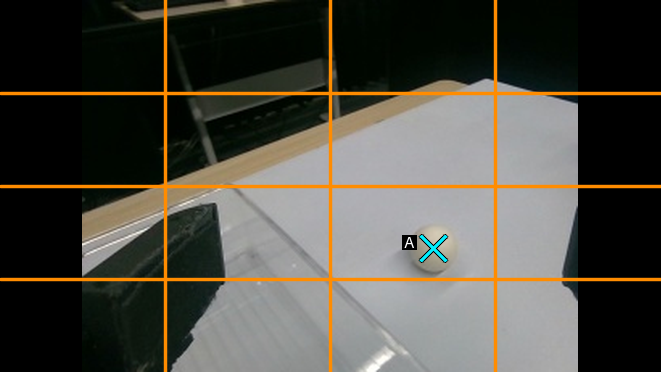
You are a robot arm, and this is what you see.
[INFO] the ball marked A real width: 4.1 centimeters
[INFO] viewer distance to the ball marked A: 28.3 centimeters
